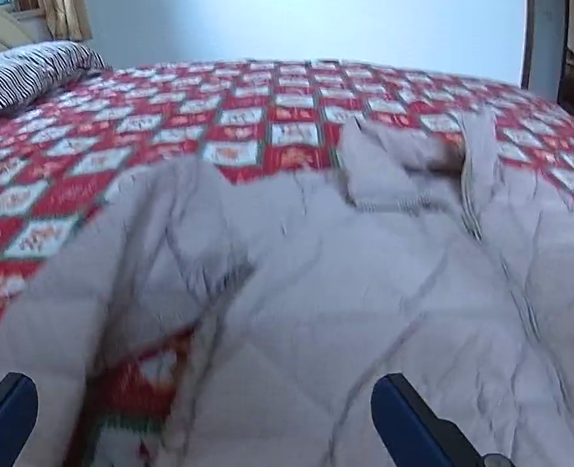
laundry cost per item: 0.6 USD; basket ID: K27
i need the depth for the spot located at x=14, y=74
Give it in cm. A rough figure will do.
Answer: 86
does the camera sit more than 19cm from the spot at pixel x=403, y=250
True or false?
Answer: true
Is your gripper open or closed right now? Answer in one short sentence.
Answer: My gripper is open.
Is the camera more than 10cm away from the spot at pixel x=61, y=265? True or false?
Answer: true
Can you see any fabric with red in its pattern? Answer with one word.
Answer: Yes
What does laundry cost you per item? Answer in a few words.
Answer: 0.6 USD per item
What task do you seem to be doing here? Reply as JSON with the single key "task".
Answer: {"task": "folding or laying out a pale quilted jacket"}
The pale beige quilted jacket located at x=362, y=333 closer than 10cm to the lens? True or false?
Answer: false
